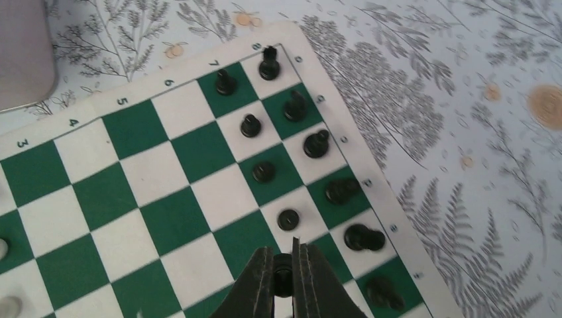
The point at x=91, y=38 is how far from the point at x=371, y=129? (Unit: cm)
roughly 23 cm
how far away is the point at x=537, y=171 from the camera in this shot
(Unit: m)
Close to 0.23 m.
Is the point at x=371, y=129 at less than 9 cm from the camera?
No.
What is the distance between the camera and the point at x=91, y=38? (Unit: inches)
Approximately 9 in.
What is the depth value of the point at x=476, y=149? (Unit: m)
The camera is 0.23 m from the point at x=476, y=149.
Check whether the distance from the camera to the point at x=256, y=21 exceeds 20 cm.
Yes.
